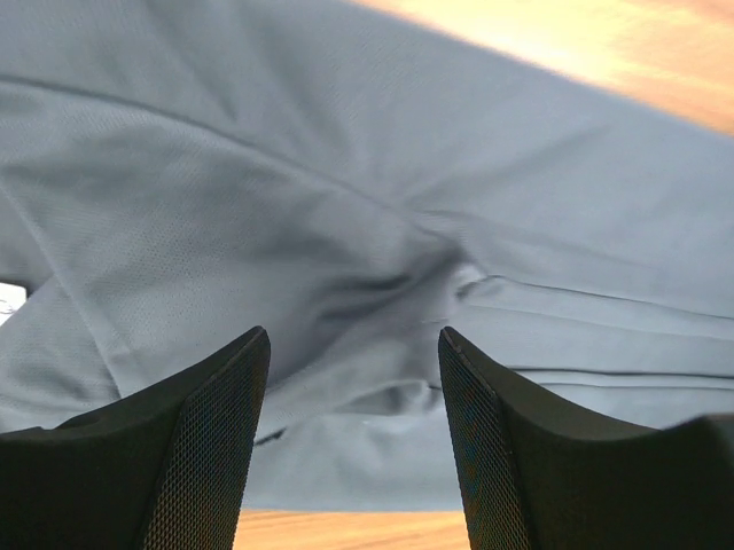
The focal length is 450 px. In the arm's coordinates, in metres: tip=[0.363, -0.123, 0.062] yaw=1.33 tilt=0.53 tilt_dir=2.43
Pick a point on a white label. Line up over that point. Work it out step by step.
White label: at (14, 297)
Where the gripper would land: (325, 281)
Gap right in the picture ≈ -0.116 m
Gap up in the picture ≈ 0.007 m, ignoring height (the point only appears below the landing spot because of the viewpoint)
Picture right, in the arm's axes = (cos(yaw), sin(yaw)) = (cos(1.33), sin(1.33)) = (0.238, 0.971)
Picture up, in the arm's axes = (-sin(yaw), cos(yaw)) = (-0.971, 0.238)
Move = gap right · picture right + gap up · picture up = -0.116 · (0.238, 0.971) + 0.007 · (-0.971, 0.238) = (-0.034, -0.111) m
Target = tip + move = (0.363, -0.123) + (-0.034, -0.111) = (0.329, -0.234) m
Distance to move = √((-0.034)² + (-0.111)²) = 0.116 m
Already lined up (within 0.02 m)? 0.116 ≥ 0.02, so no
